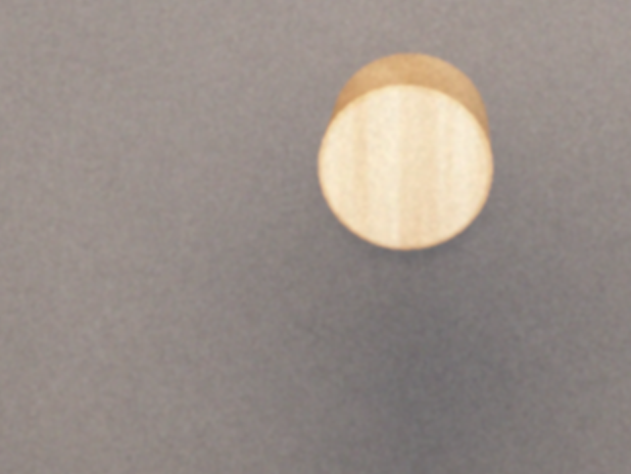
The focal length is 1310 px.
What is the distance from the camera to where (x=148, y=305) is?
280 millimetres

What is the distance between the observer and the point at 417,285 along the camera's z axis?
0.892ft

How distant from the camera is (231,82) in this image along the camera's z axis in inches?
10.22

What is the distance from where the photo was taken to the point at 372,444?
287 millimetres

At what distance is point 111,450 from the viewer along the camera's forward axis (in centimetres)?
29.4

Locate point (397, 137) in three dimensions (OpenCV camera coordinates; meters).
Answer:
(0.015, -0.018, 0.234)

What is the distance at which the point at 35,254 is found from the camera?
278 mm

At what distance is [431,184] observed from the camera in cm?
23.6

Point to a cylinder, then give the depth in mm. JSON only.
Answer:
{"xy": [407, 152], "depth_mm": 235}

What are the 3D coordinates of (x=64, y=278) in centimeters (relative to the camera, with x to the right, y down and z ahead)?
(-5.4, 0.9, 27.9)

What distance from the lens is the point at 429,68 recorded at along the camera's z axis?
0.244 m
